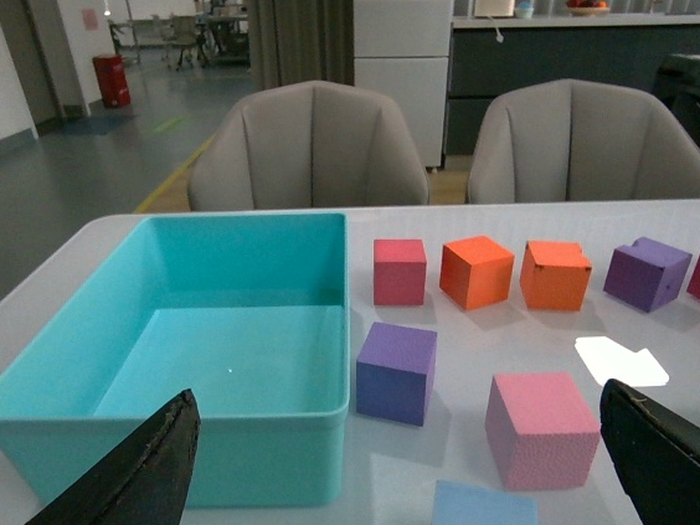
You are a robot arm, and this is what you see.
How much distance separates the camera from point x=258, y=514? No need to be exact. roughly 34 centimetres
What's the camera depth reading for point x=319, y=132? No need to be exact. roughly 102 centimetres
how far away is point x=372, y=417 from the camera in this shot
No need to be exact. roughly 42 centimetres
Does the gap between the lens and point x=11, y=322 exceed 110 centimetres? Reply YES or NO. NO
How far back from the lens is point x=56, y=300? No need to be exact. roughly 60 centimetres
